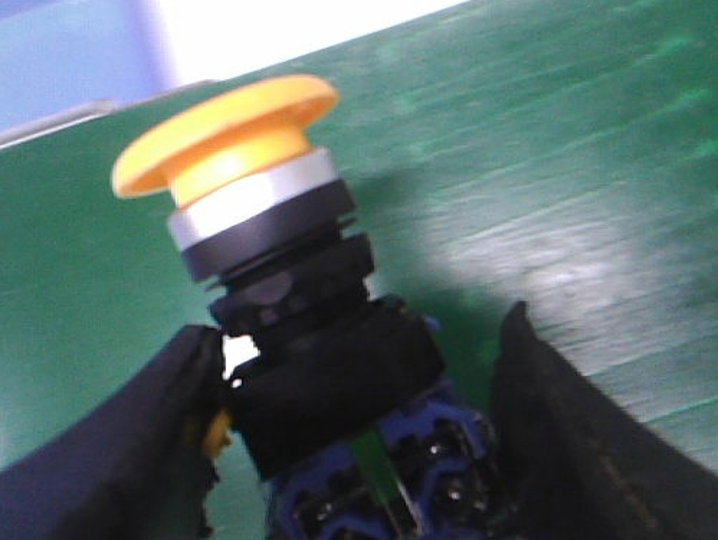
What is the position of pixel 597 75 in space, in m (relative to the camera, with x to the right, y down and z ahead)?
(0.066, -0.054, 0.191)

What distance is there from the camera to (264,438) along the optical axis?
112 mm

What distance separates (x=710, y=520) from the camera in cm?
6.9

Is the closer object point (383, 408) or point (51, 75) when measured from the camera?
point (383, 408)

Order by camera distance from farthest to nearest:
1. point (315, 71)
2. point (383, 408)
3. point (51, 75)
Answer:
1. point (51, 75)
2. point (315, 71)
3. point (383, 408)

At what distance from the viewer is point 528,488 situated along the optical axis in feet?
0.35

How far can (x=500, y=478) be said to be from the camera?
11.5 centimetres

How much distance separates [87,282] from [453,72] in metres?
0.13

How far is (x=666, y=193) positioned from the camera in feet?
0.61

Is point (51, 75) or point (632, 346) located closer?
point (632, 346)

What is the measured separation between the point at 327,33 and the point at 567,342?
0.17 meters

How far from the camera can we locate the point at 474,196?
0.20 meters

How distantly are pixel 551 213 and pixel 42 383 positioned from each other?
0.16 m

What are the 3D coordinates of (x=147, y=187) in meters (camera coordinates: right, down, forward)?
(-0.036, -0.014, 0.121)

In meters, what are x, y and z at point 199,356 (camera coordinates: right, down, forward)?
(-0.024, 0.013, 0.110)

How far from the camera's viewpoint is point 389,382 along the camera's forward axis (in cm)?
11.0

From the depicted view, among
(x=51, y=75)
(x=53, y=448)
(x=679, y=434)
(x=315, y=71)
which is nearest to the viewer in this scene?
(x=53, y=448)

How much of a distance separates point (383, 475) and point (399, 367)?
1.6 centimetres

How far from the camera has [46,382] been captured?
21.7 cm

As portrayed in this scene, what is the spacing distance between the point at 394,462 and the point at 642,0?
0.490 feet

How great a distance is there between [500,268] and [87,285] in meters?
0.12

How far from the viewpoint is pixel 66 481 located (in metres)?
0.07

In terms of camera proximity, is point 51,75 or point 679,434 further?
point 51,75
